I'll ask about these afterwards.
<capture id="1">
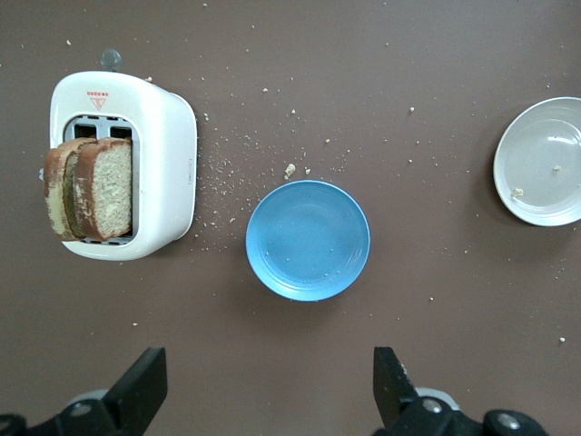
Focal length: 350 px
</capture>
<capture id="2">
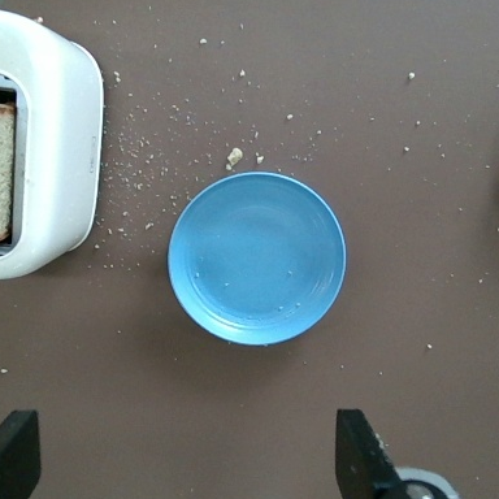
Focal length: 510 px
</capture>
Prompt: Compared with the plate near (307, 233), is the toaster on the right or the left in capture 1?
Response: Left.

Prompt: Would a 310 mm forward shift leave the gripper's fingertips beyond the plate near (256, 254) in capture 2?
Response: No.

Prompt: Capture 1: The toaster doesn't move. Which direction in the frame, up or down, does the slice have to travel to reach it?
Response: Up.

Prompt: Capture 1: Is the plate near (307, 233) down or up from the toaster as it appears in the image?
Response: Down.

